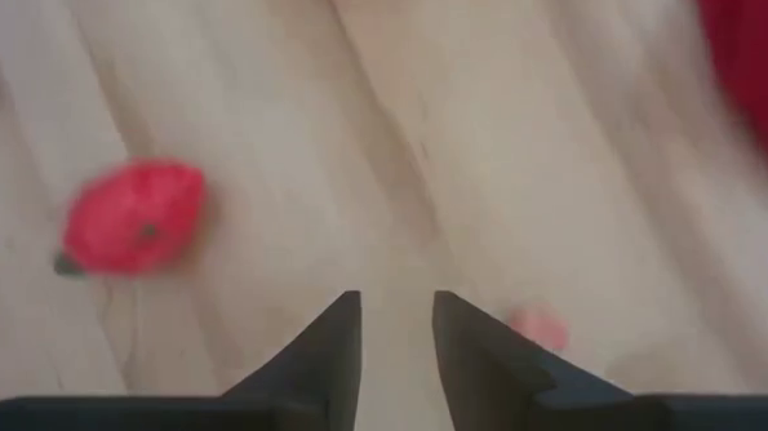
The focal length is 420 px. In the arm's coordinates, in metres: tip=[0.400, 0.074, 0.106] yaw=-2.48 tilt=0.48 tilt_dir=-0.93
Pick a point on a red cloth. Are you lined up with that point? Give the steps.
Red cloth: pixel (741, 18)
Spot straight below the gripper: (379, 293)
Gap right in the image ≈ 0.196 m
Gap up in the image ≈ 0.149 m
Image right, in the arm's axes = (cos(yaw), sin(yaw)) = (cos(-2.48), sin(-2.48)) = (-0.789, -0.614)
Image up, in the arm's axes = (-sin(yaw), cos(yaw)) = (0.614, -0.789)
Move = gap right × image right + gap up × image up = 0.196 × (-0.789, -0.614) + 0.149 × (0.614, -0.789) = (-0.063, -0.238) m
Target = tip + move = (0.400, 0.074) + (-0.063, -0.238) = (0.337, -0.164) m
Length of the move = √((-0.063)² + (-0.238)²) = 0.246 m
Lined up (within 0.02 m)? 0.246 ≥ 0.02, so no
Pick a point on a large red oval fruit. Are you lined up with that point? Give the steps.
Large red oval fruit: pixel (136, 209)
Spot straight below the gripper: (379, 293)
Gap right in the image ≈ -0.109 m
Gap up in the image ≈ 0.037 m
Image right, in the arm's axes = (cos(yaw), sin(yaw)) = (cos(-2.48), sin(-2.48)) = (-0.789, -0.614)
Image up, in the arm's axes = (-sin(yaw), cos(yaw)) = (0.614, -0.789)
Move = gap right × image right + gap up × image up = -0.109 × (-0.789, -0.614) + 0.037 × (0.614, -0.789) = (0.109, 0.038) m
Target = tip + move = (0.400, 0.074) + (0.109, 0.038) = (0.509, 0.112) m
Length of the move = √(0.109² + 0.038²) = 0.115 m
Lined up (within 0.02 m)? 0.115 ≥ 0.02, so no
